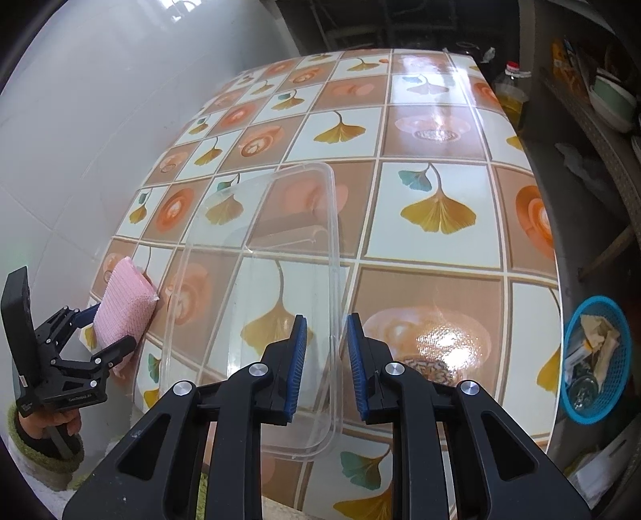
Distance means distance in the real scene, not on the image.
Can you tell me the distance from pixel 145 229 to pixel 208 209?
0.124 m

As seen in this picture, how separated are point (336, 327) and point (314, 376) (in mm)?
32

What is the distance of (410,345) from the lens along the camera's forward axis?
0.123 m

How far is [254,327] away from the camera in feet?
0.512

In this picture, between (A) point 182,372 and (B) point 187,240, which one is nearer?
(A) point 182,372

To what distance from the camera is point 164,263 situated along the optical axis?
0.220 metres

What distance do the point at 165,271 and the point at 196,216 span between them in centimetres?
6.8

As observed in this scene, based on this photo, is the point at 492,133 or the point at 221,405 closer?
the point at 221,405

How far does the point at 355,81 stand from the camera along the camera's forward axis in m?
0.273

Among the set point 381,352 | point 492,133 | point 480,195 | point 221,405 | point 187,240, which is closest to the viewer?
point 221,405

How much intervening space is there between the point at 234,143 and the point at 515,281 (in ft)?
1.103

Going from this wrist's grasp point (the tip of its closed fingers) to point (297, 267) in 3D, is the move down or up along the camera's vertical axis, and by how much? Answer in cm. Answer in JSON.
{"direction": "up", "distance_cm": 3.3}

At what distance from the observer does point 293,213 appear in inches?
7.50

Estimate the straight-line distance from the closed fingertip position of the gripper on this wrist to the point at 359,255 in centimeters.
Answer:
5.4

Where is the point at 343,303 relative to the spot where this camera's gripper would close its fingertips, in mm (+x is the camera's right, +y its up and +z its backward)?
(8, 12, -16)

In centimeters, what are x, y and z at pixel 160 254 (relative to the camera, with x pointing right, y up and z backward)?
(-18.6, 0.9, -22.9)

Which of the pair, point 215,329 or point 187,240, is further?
point 187,240

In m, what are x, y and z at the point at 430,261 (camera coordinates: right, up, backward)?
(0.061, 0.001, -0.140)

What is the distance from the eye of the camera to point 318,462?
10.5 cm

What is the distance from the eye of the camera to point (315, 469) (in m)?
0.104

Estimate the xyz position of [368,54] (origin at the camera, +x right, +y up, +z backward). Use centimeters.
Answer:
(7.1, 37.3, -31.8)

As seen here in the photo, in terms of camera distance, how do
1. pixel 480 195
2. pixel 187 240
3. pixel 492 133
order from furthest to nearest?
1. pixel 187 240
2. pixel 492 133
3. pixel 480 195

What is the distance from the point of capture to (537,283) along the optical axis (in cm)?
11.0

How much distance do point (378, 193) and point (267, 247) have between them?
3.64 inches

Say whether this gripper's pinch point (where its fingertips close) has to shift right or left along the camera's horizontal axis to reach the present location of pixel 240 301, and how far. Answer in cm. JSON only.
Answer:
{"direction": "left", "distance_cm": 6.5}

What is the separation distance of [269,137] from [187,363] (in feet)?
0.826

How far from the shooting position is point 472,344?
111 mm
